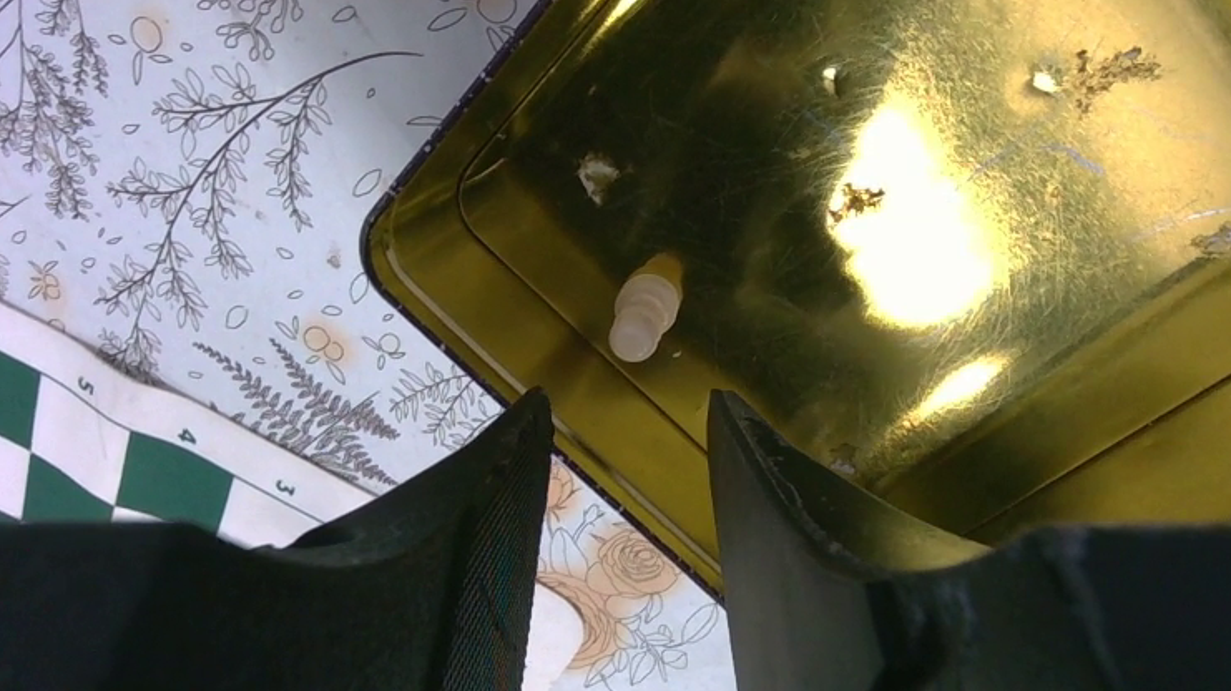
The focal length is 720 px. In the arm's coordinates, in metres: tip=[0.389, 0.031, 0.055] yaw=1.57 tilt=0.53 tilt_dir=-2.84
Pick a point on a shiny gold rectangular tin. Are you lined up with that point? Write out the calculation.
Shiny gold rectangular tin: pixel (952, 125)
Where the gripper would land: (645, 368)
Gap right in the image ≈ 0.066 m
Gap up in the image ≈ 0.052 m
Image right, in the arm's axes = (cos(yaw), sin(yaw)) = (cos(1.57), sin(1.57)) = (0.001, 1.000)
Image up, in the arm's axes = (-sin(yaw), cos(yaw)) = (-1.000, 0.001)
Move = gap right × image right + gap up × image up = 0.066 × (0.001, 1.000) + 0.052 × (-1.000, 0.001) = (-0.052, 0.066) m
New position = tip + move = (0.389, 0.031) + (-0.052, 0.066) = (0.337, 0.097) m
Length of the move = √((-0.052)² + 0.066²) = 0.084 m
Lined up (within 0.02 m)? 0.084 ≥ 0.02, so no
